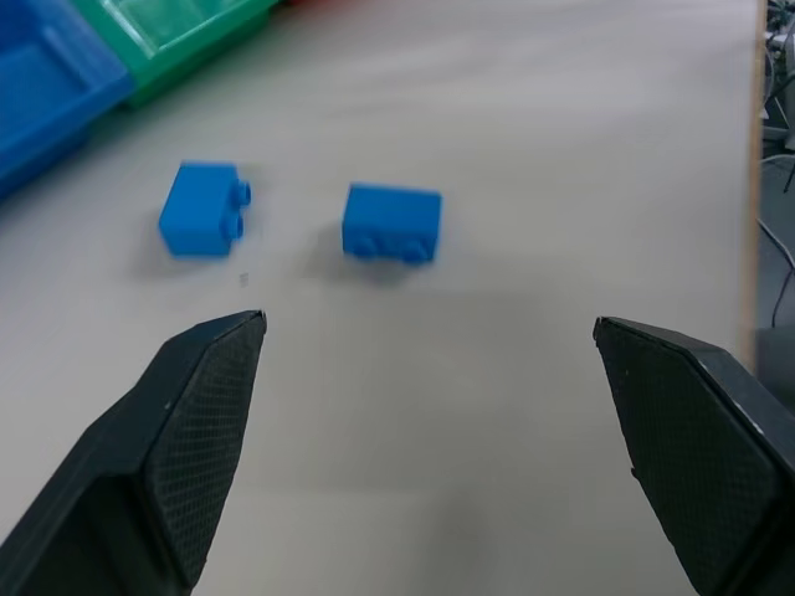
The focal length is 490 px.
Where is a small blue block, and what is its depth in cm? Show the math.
Position in the image: (200, 217)
Edges: (163, 209), (240, 209)
Size in the image = 240 - 163 = 77 px
Real size ≈ 2.4 cm
Distance from the camera = focal length · real size / size in the image = 490 · 2.4 / 77 = 15.3 cm
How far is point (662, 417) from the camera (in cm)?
7.7
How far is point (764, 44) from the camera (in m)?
0.27
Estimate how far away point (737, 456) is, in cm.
6.1
